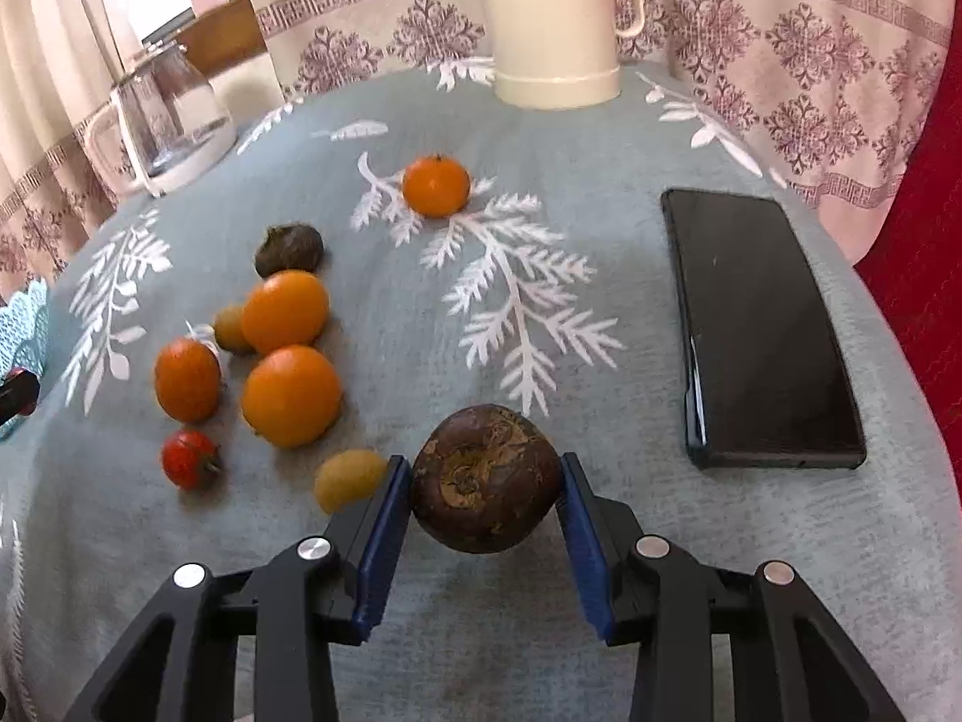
Would a line sliding down from the top of the photo reach the small tomato @ (188, 459) before the black phone? Answer: No
A gripper sweeps horizontally across the image from the left edge to the right edge. Which does it pass first, the black phone or the dark brown round fruit @ (484, 479)? Answer: The dark brown round fruit
In the camera's view, should the gripper head right or left to get from the black phone to the small tomato @ (188, 459)? Answer: Left
If the camera's view of one object were obstructed by the other after lining them up, which would be doing the obstructing, the dark brown round fruit @ (484, 479) or the black phone? Answer: The dark brown round fruit
Suppose the image is rotated so its left edge becomes the top edge. Would the small tomato @ (188, 459) be above or below the dark brown round fruit @ (484, 479)? Answer: Above
